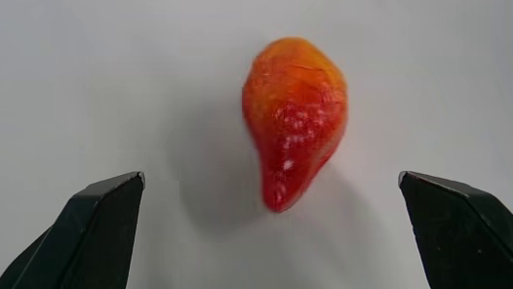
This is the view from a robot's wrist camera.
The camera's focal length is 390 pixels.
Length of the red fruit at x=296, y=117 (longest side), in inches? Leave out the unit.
2.4
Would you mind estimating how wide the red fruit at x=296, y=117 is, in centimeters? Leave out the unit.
4.0
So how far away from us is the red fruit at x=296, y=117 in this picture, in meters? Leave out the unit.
0.145
